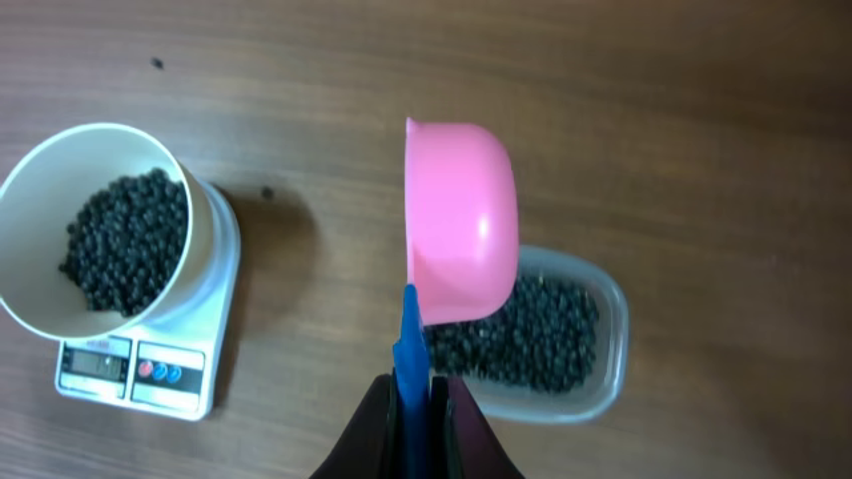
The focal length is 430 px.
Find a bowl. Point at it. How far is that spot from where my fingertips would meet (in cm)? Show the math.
Where the fingertips would meet: pixel (420, 397), depth ≈ 9.5 cm
Bowl: pixel (99, 152), depth ≈ 36.3 cm
Forward = object depth - fingertip depth = 36.3 - 9.5 = 26.8 cm
Right of the fingertips ≈ -27.3 cm
Down from the fingertips ≈ -10.8 cm
Total distance = sqrt(forward^2 + right^2 + down^2) = sqrt(26.8^2 + (-27.3)^2 + (-10.8)^2) = 39.8 cm
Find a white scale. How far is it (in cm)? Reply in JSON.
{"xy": [143, 370], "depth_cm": 38.8}
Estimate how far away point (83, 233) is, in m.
0.368
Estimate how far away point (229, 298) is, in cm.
39.8
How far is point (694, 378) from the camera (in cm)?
36.3
